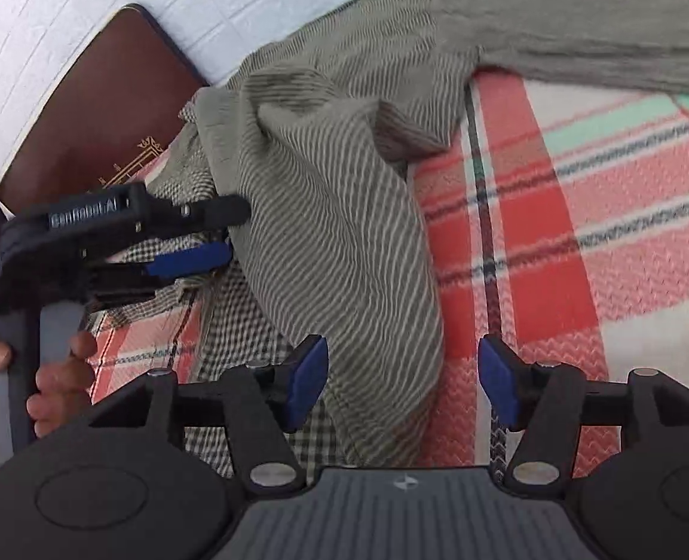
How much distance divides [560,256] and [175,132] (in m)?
0.722

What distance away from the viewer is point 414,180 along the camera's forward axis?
0.854ft

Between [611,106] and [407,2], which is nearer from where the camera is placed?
[611,106]

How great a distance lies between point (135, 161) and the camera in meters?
0.803

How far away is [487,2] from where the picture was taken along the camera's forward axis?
0.295 meters

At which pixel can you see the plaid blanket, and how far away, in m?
[662,232], 0.144 m

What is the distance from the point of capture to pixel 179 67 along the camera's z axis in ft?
2.030

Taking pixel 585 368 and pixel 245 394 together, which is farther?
pixel 585 368

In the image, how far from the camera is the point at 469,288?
19.2 cm

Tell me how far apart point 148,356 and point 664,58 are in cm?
42.8

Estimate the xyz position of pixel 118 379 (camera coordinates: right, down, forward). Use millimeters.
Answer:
(-209, 94, 369)

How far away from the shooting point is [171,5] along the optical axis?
1.786ft

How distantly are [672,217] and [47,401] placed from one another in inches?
11.91

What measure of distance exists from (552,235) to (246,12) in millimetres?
564

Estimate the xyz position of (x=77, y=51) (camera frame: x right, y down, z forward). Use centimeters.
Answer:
(-49.4, -38.3, 62.3)

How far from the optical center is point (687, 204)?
0.142 meters

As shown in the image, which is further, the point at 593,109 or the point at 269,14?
the point at 269,14

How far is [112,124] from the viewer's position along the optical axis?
28.94 inches
